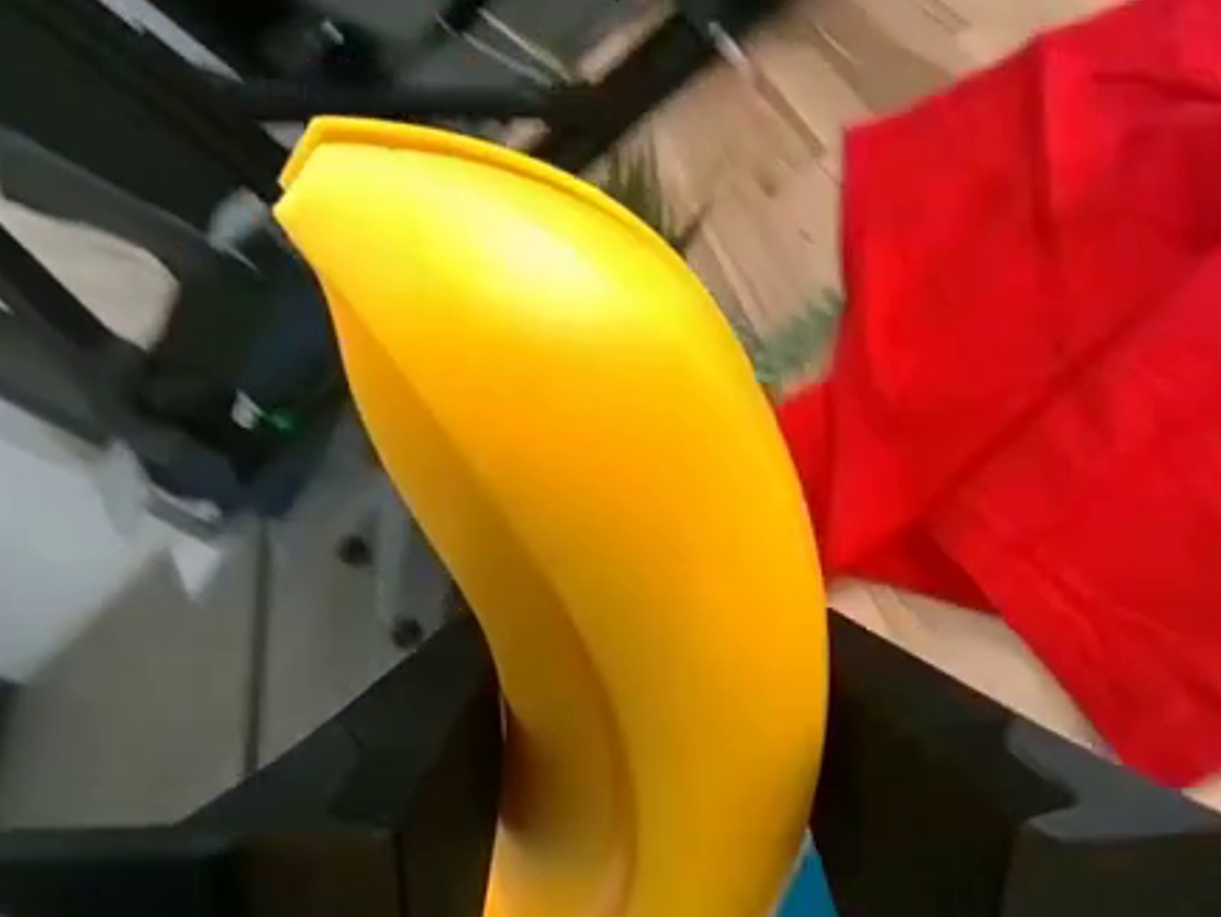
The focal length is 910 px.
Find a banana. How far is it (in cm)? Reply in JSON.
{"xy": [547, 369], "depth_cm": 7.2}
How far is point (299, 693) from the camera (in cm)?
230.9
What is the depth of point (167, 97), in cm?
61.4
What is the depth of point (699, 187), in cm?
61.4
